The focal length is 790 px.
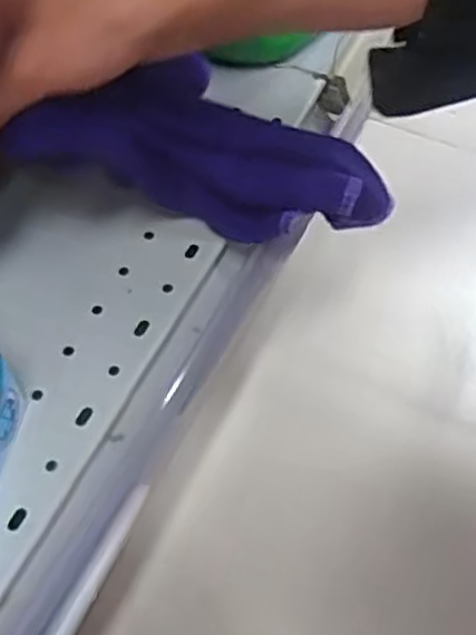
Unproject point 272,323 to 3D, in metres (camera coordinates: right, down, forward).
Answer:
(0.023, 0.003, 0.538)

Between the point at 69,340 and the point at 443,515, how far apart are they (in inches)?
9.86

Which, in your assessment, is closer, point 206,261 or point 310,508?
point 206,261

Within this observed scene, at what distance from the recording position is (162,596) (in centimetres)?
46.1

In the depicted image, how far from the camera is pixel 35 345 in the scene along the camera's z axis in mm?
371

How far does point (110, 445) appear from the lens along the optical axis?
0.357 metres

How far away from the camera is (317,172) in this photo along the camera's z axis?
0.387 metres

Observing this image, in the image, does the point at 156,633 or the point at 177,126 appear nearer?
the point at 177,126

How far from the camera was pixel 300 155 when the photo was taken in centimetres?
39.2

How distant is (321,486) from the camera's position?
0.484 meters

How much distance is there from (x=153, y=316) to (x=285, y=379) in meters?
0.157

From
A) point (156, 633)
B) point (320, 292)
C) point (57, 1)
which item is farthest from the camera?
point (320, 292)

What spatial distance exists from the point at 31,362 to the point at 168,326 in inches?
2.57

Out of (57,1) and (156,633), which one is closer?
(57,1)

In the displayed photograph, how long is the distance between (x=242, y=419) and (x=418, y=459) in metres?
0.111

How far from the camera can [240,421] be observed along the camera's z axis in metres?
0.495

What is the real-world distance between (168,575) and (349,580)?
4.05 inches

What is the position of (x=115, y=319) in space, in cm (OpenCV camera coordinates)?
(-5.9, 0.0, 38.1)

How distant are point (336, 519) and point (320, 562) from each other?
2.5 centimetres

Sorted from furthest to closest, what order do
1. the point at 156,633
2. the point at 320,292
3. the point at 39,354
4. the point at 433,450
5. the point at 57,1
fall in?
1. the point at 320,292
2. the point at 433,450
3. the point at 156,633
4. the point at 39,354
5. the point at 57,1

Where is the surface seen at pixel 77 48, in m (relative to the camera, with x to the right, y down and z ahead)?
(-0.062, -0.104, 0.299)

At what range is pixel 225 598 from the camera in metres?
0.461

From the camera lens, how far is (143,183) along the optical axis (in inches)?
14.72
